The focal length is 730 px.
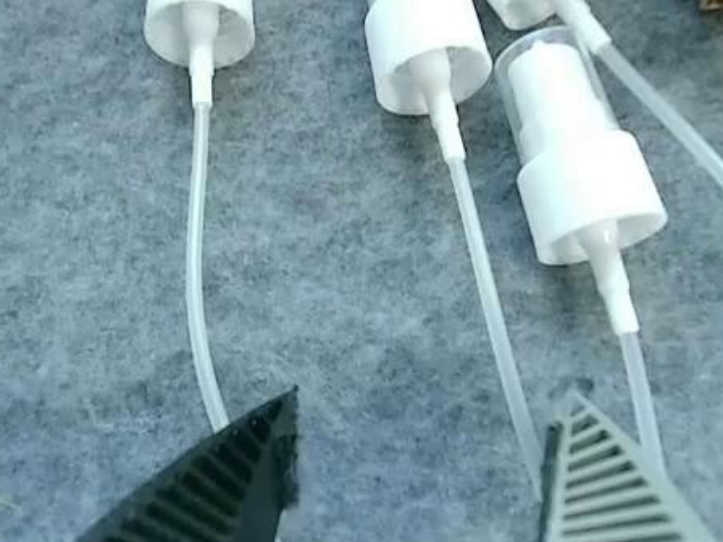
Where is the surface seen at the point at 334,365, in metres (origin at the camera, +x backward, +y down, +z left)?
(-0.147, 0.019, 0.005)

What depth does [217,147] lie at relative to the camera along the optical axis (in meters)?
0.16

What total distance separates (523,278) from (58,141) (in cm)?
10.9

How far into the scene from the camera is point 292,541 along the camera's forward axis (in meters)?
0.14

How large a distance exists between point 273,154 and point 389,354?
0.170ft

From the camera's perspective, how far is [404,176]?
15.8cm

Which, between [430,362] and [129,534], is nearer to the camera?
[129,534]

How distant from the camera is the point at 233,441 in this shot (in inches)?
4.44

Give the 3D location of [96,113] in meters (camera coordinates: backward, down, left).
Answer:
(-0.169, -0.037, 0.062)

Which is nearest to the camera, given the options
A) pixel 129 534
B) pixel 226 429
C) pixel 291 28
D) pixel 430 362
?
pixel 129 534

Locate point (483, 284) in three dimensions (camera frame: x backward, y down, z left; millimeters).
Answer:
(-149, 3, -25)

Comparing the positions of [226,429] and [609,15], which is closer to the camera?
[226,429]

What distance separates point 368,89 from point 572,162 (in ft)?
0.17

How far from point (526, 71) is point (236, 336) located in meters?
0.08

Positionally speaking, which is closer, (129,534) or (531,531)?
(129,534)

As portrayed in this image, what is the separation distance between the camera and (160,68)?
17.1 centimetres

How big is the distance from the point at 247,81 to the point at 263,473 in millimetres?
94

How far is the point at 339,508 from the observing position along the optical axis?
0.14 m

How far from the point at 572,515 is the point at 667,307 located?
6.4cm

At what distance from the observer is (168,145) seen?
16.5 centimetres

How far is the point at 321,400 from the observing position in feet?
0.47

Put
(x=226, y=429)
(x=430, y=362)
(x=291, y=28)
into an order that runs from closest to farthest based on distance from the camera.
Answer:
1. (x=226, y=429)
2. (x=430, y=362)
3. (x=291, y=28)

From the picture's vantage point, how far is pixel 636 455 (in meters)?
0.10
